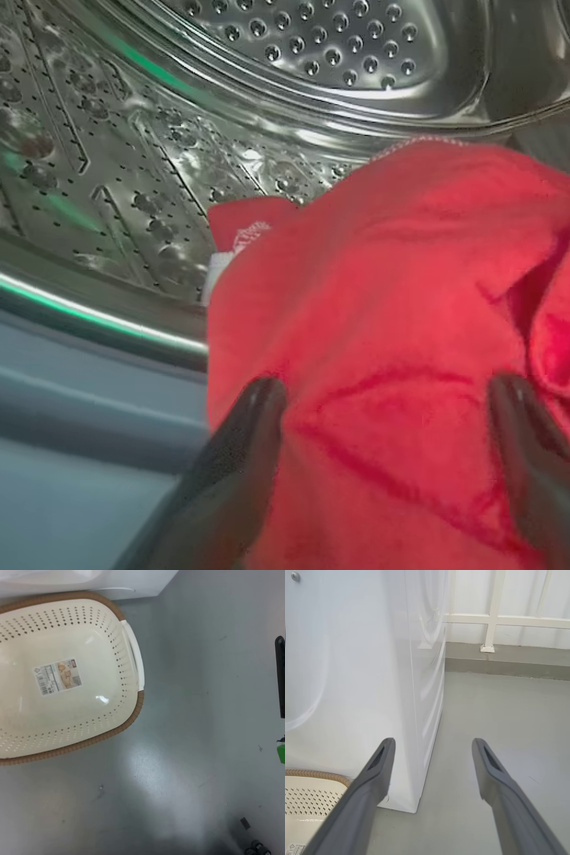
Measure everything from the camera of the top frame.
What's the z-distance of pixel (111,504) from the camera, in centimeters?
12 cm

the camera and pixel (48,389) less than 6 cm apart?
nope

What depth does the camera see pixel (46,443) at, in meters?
0.12 m

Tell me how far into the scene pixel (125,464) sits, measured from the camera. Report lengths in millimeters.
128 mm

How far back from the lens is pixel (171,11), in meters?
0.31 m

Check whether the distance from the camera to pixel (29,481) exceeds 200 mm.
nope

